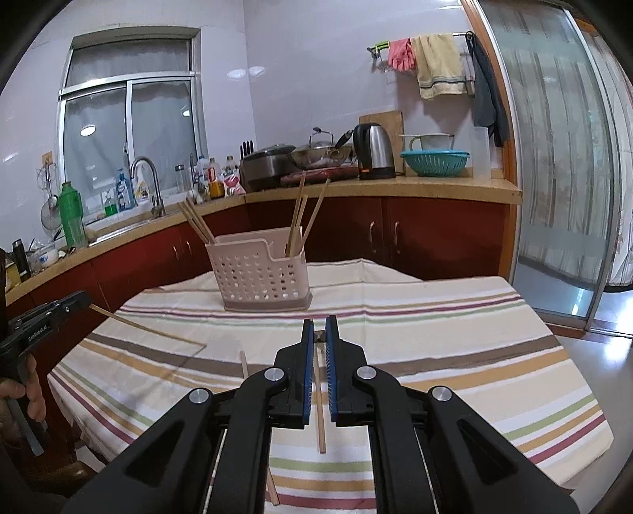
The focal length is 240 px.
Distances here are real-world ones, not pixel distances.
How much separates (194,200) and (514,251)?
189.4 cm

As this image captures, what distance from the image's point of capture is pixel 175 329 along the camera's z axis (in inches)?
16.63

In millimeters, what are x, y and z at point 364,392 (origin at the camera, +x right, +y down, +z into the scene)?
(15, 40, 69)

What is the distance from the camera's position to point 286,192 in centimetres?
94.3

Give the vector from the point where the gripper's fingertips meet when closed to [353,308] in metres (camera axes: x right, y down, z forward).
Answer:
(0.061, 0.039, 0.297)

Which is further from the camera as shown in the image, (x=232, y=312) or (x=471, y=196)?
(x=471, y=196)

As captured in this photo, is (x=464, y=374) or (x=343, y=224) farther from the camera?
(x=343, y=224)

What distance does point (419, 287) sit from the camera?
46.3cm

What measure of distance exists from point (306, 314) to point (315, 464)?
0.279 meters

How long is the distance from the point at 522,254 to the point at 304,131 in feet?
5.091

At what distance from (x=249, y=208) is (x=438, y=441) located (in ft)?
3.958

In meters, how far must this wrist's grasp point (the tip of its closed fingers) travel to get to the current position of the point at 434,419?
0.084

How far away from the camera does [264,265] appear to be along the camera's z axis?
0.420 meters

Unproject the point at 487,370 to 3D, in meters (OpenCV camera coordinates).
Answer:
(0.219, 0.135, 0.237)

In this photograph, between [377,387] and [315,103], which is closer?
[377,387]

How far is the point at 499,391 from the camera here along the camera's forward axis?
201mm

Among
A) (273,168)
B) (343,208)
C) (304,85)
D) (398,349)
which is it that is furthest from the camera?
(304,85)

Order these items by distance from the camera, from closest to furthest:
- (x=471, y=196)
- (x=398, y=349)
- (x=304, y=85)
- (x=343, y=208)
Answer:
(x=398, y=349) < (x=471, y=196) < (x=343, y=208) < (x=304, y=85)

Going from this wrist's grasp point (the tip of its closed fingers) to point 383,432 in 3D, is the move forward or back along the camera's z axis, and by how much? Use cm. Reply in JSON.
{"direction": "back", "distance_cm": 8.1}

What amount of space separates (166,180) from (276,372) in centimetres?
179.9

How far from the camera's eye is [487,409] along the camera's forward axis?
187 mm

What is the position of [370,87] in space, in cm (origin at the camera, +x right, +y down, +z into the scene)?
(28.5, -97.9, 104.1)

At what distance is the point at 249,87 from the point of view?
1555 millimetres

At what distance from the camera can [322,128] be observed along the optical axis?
4.383ft

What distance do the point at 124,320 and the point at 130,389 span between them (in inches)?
10.11

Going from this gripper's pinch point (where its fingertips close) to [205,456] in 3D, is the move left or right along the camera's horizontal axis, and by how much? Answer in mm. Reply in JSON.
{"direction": "left", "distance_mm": 31}

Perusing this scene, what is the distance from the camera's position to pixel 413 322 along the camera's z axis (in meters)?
0.365
